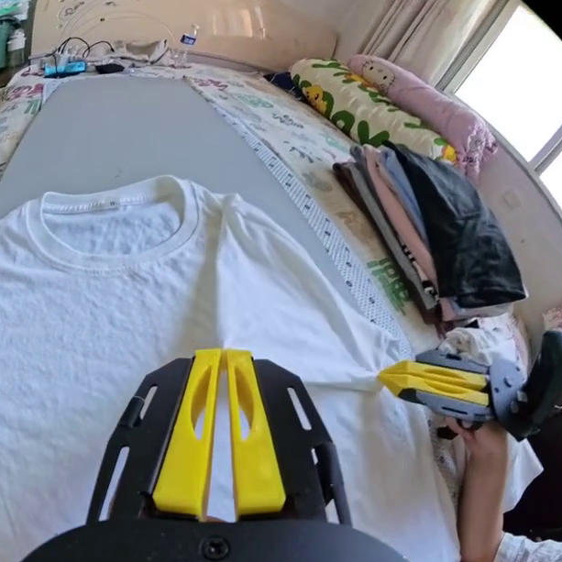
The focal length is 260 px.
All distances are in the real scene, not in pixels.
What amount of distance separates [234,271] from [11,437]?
0.994ft

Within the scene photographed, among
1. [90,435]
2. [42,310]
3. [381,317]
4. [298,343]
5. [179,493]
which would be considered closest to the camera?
[179,493]

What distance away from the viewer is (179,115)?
0.60 metres

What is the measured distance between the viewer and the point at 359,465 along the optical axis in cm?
24.0

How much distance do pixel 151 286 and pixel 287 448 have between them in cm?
24.2

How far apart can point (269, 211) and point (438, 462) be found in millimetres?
485

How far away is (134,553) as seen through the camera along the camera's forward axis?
2.5 centimetres

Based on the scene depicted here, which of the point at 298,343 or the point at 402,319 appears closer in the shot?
the point at 298,343

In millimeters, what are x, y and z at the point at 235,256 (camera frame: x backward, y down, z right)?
(-337, -33, -59)

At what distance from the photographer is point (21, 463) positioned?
9.7cm

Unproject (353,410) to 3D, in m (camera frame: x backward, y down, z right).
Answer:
(-0.279, 0.147, 0.093)

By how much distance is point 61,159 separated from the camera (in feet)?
1.09

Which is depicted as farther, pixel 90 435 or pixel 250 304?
pixel 250 304

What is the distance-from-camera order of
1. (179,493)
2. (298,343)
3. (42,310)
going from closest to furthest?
(179,493), (42,310), (298,343)

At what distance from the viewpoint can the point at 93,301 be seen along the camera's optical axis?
0.703ft

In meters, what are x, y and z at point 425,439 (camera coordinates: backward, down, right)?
(-0.305, 0.211, 0.229)

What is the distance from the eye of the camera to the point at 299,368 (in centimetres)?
27.9

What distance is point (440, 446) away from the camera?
0.32 metres

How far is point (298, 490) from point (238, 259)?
302mm

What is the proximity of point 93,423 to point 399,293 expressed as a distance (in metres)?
0.54

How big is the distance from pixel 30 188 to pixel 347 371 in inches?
21.11

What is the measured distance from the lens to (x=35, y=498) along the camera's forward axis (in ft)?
0.28
